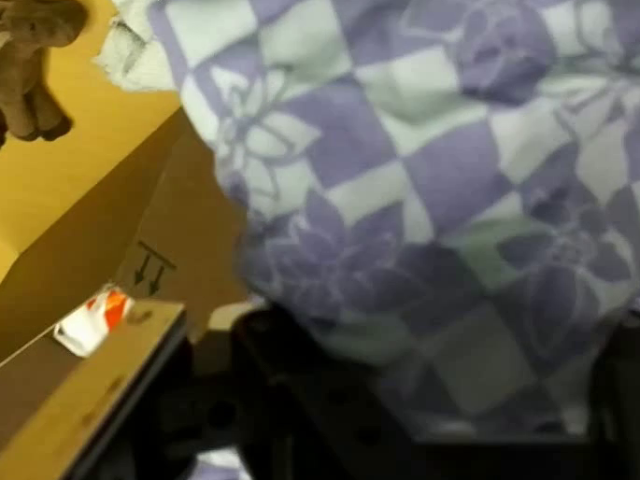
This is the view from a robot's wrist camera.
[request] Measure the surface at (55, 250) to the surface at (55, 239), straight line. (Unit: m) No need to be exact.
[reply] 0.04 metres
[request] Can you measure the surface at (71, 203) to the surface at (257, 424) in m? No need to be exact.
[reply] 0.79 metres
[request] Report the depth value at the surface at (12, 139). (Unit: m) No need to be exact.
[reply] 0.78 metres
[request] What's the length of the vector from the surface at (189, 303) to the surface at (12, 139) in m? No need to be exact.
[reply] 0.39 metres
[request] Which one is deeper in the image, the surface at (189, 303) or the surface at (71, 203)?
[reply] the surface at (71, 203)
